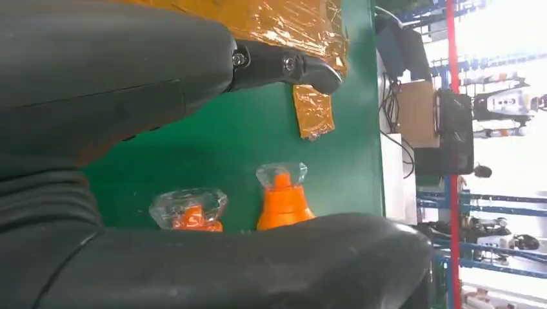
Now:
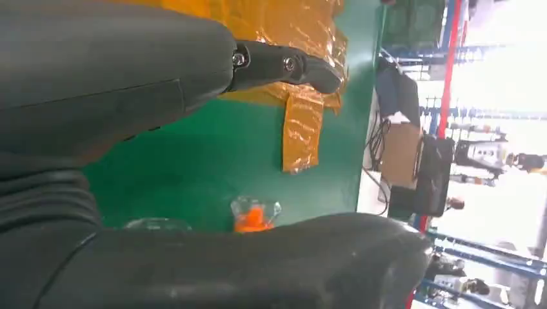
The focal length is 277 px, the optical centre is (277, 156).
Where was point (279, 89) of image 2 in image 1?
hidden
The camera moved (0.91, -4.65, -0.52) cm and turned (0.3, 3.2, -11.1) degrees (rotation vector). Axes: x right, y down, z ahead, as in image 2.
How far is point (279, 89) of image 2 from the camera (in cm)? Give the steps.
Same point in image 1: hidden, so can't triangulate
Estimated depth ≈ 40.6 cm
